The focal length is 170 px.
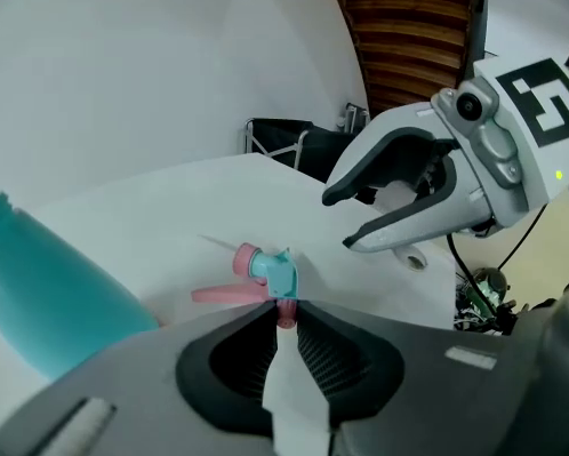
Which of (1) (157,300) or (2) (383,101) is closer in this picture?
(1) (157,300)

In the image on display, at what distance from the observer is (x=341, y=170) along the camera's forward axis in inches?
4.59

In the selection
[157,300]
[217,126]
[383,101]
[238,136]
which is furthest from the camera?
[383,101]

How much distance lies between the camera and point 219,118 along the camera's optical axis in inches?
37.86

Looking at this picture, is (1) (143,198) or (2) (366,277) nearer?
(2) (366,277)

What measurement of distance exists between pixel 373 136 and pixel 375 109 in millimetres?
3196

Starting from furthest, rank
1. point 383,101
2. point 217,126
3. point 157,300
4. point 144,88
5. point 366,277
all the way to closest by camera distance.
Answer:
point 383,101, point 217,126, point 144,88, point 366,277, point 157,300

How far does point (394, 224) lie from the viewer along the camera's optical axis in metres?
0.093

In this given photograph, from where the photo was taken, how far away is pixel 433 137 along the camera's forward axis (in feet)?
0.275

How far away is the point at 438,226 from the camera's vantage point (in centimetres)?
8.1

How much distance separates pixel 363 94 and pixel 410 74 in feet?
2.522

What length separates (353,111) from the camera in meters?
1.699

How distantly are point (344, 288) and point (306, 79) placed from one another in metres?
1.739

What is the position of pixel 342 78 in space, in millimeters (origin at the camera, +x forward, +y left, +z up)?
(1502, -659, 1691)

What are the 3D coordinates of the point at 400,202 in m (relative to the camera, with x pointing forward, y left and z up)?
(2.199, -1.675, 0.345)

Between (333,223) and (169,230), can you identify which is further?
(333,223)

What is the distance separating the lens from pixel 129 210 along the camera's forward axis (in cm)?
22.8

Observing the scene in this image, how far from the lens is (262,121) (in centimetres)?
109.6

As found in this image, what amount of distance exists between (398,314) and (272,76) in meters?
1.500

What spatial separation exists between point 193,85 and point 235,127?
0.404m

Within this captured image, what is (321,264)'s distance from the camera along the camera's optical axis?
8.28 inches

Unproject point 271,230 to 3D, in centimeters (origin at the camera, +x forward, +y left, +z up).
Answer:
(24.6, 1.9, -0.3)

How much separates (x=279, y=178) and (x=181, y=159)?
896 mm
